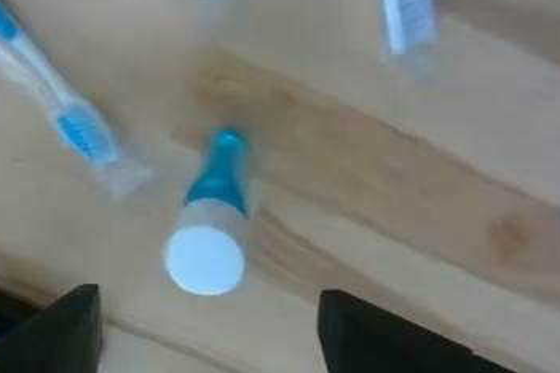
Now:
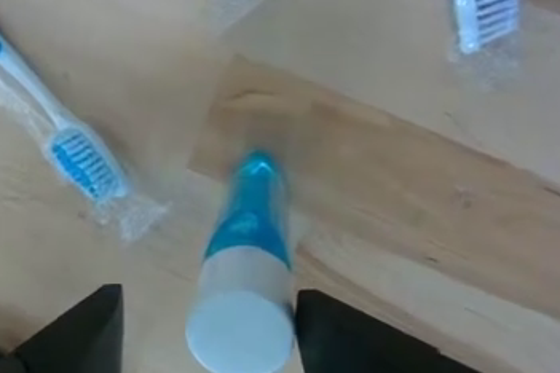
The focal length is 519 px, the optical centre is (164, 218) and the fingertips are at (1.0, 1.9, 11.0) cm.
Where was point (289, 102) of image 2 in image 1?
[254, 88]
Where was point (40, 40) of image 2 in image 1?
[50, 27]
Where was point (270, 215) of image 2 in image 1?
[234, 176]
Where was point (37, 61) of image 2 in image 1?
[47, 45]
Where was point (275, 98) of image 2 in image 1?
[242, 84]
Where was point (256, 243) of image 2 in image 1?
[221, 196]
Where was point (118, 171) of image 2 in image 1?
[112, 139]
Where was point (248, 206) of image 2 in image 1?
[216, 168]
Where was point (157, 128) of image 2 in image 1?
[145, 105]
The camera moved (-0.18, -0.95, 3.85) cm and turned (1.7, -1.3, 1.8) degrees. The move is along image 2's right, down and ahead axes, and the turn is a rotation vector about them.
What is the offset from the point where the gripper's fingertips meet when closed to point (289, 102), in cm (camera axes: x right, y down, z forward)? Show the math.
Match in image 1: (254, 88)
Lens distortion: small
Without the rotation = (254, 88) rotated by (-1.7, 1.3, -1.8) degrees = (262, 101)
Disparity in x = 262 - 289 = -27 px
Pixels from centre = 262 - 164 = 98 px
Depth = (focal length * move right - pixels from centre * move ahead) / disparity = (519 * (-0.18) - 98 * 3.85) / (-27) = (-93.42 - 377.3) / (-27) = -470.72 / (-27) = 17.4 cm
Right of the camera = (x - centre x) * depth / focal length = (289 - 164) * 17.4 / 519 = 4.2 cm
Down from the camera = (y - centre y) * depth / focal length = (102 - 218) * 17.4 / 519 = -3.9 cm
Offset = (right, down, depth) - fingertips = (4.2, -3.9, 17.4) - (1.0, 1.9, 11.0) = (3.2, -5.8, 6.4) cm
Between the fingers? no
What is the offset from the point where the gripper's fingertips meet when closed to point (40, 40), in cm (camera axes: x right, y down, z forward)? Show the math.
Match in image 1: (50, 27)
Lens distortion: small
Without the rotation = (50, 27) rotated by (-1.7, 1.3, -1.8) degrees = (58, 49)
Disparity in x = 58 - 40 = 18 px
Pixels from centre = 58 - 164 = -106 px
Depth = (focal length * move right - pixels from centre * move ahead) / disparity = (519 * (-0.18) - (-106) * 3.85) / 18 = (-93.42 - (-408.1)) / 18 = 314.68 / 18 = 17.5 cm
Right of the camera = (x - centre x) * depth / focal length = (40 - 164) * 17.5 / 519 = -4.2 cm
Down from the camera = (y - centre y) * depth / focal length = (40 - 218) * 17.5 / 519 = -6.0 cm
Offset = (right, down, depth) - fingertips = (-4.2, -6.0, 17.5) - (1.0, 1.9, 11.0) = (-5.2, -7.9, 6.5) cm
Between the fingers? no
